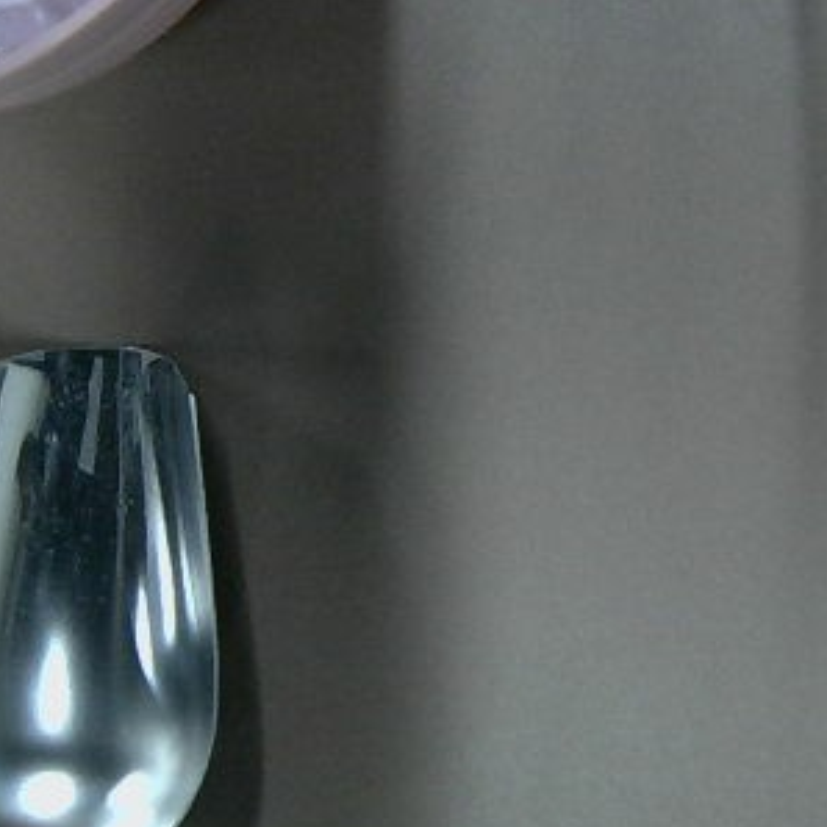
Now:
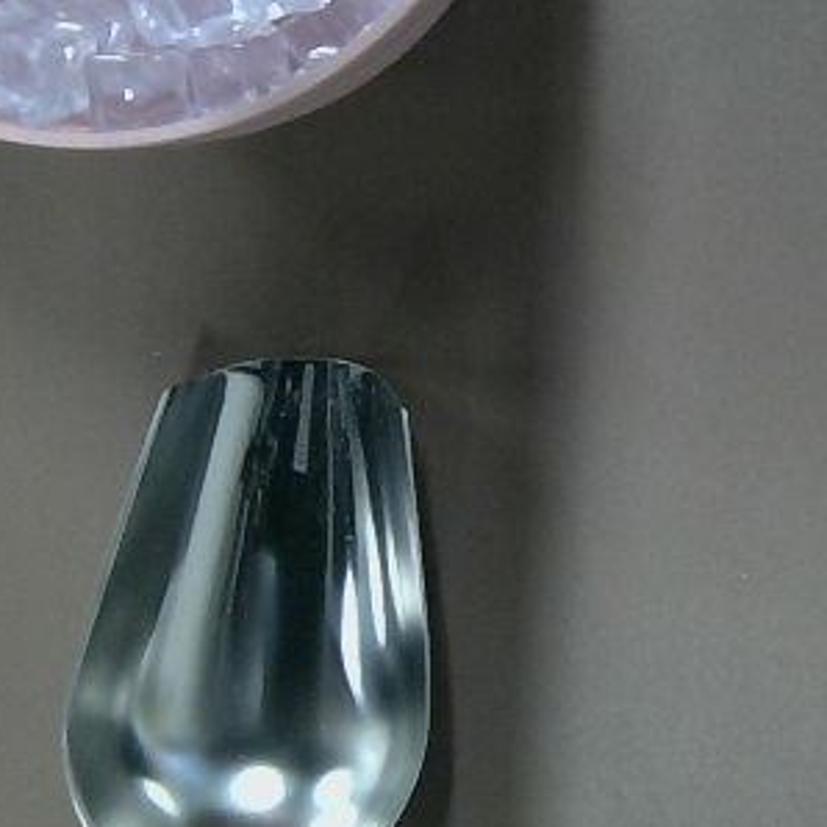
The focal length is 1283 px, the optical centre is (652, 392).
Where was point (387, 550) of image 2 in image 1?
[178, 545]
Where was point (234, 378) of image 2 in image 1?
[14, 369]
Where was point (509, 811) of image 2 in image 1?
[322, 810]
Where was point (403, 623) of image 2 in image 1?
[194, 620]
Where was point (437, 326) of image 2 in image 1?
[236, 310]
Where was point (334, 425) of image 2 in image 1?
[126, 417]
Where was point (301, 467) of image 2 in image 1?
[89, 460]
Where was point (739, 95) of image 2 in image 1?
[541, 69]
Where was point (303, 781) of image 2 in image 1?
[98, 785]
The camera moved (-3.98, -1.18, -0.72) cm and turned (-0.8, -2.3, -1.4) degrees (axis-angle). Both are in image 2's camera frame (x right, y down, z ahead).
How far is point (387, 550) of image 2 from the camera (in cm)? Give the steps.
Match in image 1: (178, 545)
Lens distortion: small
With the camera's turn undone = (178, 545) rotated by (0.8, 2.3, 1.4) degrees = (233, 514)
Shift in x = 233 - 387 = -154 px
Pixels from centre = 233 - 652 = -419 px
Depth = (focal length × move right - pixels from centre × move ahead) / shift = (1283 × (-3.98) - (-419) × (-0.72)) / (-154) = (-5106.34 - 301.68) / (-154) = -5408.02 / (-154) = 35.1 cm
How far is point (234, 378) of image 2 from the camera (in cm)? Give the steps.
Match in image 1: (14, 369)
Lens distortion: small
With the camera's turn undone = (14, 369) rotated by (0.8, 2.3, 1.4) degrees = (78, 337)
Shift in x = 78 - 234 = -156 px
Pixels from centre = 78 - 652 = -574 px
Depth = (focal length × move right - pixels from centre × move ahead) / shift = (1283 × (-3.98) - (-574) × (-0.72)) / (-156) = (-5106.34 - 413.28) / (-156) = -5519.62 / (-156) = 35.4 cm
